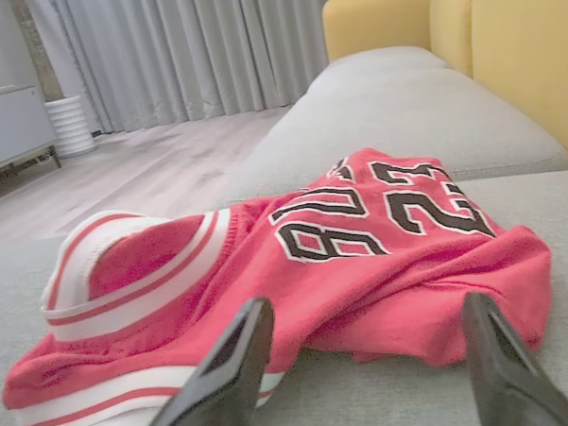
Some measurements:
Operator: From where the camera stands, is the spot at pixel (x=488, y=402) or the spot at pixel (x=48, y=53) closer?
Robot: The closer one is the spot at pixel (x=488, y=402).
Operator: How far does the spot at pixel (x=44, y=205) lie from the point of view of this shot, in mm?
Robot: I'd say 2399 millimetres.
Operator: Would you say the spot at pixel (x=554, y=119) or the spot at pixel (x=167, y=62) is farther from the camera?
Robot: The spot at pixel (x=167, y=62) is the farther one.
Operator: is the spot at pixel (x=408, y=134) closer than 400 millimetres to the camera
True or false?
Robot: false
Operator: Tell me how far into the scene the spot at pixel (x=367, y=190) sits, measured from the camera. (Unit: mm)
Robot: It's about 289 millimetres away.
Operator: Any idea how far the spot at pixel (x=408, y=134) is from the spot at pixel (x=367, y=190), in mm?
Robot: I get 494 millimetres.
